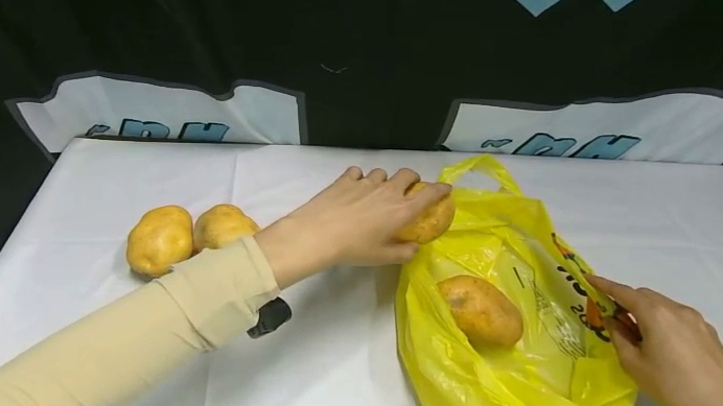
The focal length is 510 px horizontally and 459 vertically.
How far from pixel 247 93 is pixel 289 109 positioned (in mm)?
64

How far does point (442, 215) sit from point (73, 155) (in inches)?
19.63

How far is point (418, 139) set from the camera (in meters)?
0.69

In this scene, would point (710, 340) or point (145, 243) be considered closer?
point (710, 340)

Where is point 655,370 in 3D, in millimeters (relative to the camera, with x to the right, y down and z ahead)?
(218, 138, 424)

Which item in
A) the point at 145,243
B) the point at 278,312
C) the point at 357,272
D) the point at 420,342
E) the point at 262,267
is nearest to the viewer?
the point at 262,267

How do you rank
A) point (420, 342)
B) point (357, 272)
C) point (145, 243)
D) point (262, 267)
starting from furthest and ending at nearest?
point (357, 272), point (145, 243), point (420, 342), point (262, 267)

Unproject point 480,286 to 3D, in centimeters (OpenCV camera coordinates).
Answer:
(11.5, 9.0, 52.5)

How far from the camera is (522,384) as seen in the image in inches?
16.04

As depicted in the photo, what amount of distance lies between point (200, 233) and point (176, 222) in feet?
0.10

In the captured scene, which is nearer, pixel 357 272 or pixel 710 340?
pixel 710 340

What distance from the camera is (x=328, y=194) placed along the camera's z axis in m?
0.41

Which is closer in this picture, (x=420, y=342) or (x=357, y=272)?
(x=420, y=342)

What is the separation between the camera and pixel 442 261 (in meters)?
0.60

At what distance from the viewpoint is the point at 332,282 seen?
572mm

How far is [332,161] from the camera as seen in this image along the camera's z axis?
2.307 feet

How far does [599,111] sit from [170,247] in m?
0.56

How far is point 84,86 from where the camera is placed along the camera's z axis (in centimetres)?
60.8

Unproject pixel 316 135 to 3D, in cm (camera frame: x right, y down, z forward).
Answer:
(-6.2, -10.4, 69.3)

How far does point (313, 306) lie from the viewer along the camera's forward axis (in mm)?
549

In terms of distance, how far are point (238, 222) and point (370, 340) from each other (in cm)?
18.9

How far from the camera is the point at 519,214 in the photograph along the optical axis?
60.4 centimetres

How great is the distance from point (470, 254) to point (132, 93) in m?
0.47
